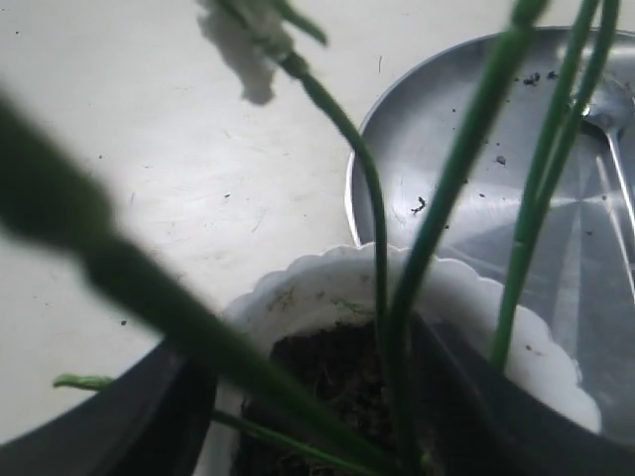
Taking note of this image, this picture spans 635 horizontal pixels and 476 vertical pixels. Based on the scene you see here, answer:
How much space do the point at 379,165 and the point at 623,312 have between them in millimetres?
147

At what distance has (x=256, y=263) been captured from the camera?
27.9 centimetres

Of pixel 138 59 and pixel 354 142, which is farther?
pixel 138 59

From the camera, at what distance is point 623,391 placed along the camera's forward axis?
0.21 meters

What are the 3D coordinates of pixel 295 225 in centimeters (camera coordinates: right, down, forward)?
(-1.2, 0.7, 29.0)

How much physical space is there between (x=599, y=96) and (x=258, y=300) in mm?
256

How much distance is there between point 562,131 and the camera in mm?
296

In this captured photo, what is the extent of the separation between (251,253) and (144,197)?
0.288 feet

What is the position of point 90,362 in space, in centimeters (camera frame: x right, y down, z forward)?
(-11.9, 7.9, 26.1)

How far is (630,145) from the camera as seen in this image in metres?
0.28

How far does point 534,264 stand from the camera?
25.4cm

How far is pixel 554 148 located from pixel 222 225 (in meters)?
0.20

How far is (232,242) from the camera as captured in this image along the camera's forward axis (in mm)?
289

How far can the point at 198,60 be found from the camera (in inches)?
15.31

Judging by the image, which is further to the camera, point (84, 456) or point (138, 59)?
point (138, 59)

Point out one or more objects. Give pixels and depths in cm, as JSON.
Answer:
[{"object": "round steel plate", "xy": [446, 149], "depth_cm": 30.1}, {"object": "spoon", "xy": [615, 130], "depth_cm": 29.0}, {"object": "pot", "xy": [327, 279], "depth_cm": 18.1}]

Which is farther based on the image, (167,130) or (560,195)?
(167,130)

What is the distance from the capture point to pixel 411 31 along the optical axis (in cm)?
37.1
